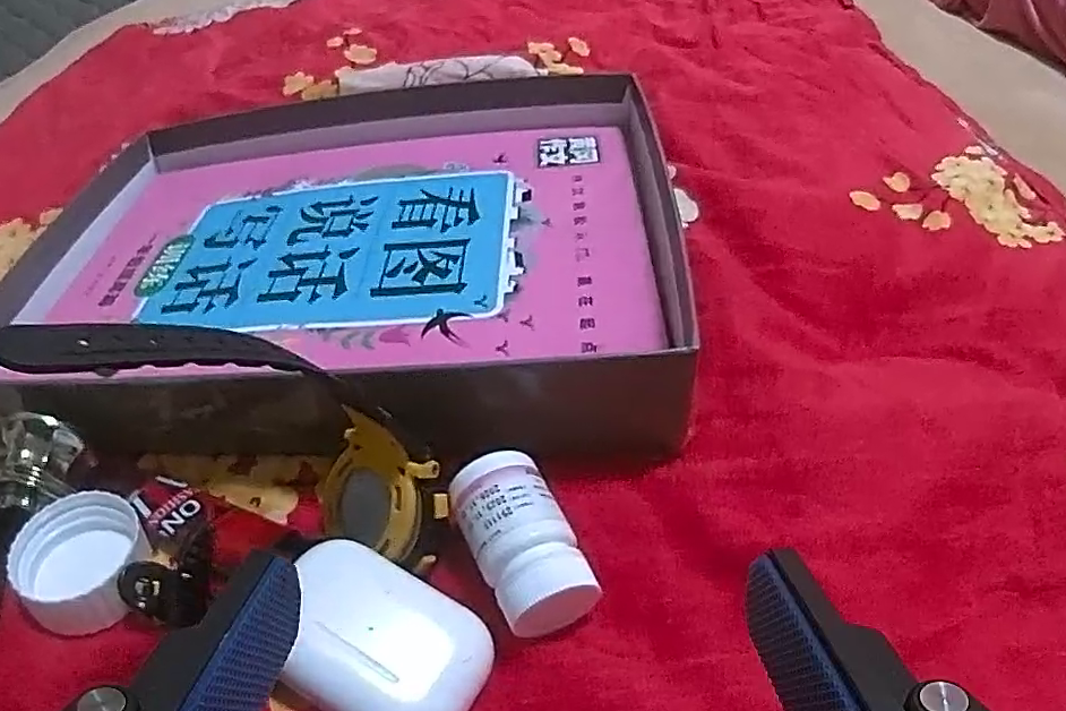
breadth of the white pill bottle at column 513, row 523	2.6 cm.
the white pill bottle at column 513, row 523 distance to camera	17.6 cm.
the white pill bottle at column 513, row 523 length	5.1 cm.
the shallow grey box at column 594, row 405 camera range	20.2 cm.
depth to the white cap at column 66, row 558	19.0 cm.
